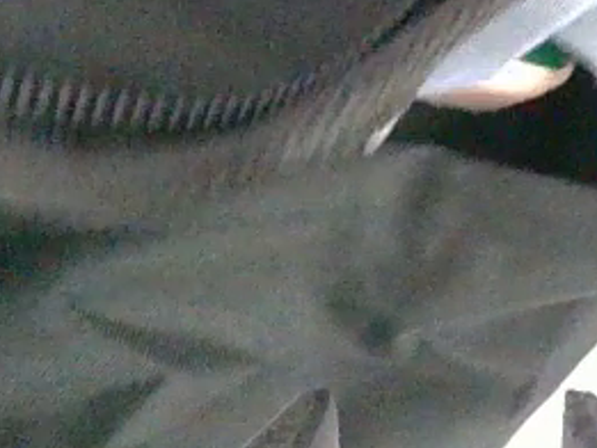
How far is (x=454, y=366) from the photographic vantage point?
0.27 meters

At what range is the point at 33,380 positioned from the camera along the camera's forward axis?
8.88 inches

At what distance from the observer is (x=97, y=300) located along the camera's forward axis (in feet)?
0.75

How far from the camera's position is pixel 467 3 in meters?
0.13

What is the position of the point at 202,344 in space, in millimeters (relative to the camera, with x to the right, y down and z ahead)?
(-22, 29, 239)

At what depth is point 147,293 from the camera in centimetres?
23.1

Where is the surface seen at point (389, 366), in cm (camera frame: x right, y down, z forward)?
(2.5, 3.8, 26.0)

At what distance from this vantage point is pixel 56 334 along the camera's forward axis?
0.744 feet

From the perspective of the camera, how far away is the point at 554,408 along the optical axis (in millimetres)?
330

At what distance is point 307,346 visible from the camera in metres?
0.25

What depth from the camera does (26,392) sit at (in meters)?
0.23

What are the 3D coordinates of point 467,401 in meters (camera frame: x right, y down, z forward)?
(0.049, 0.051, 0.276)
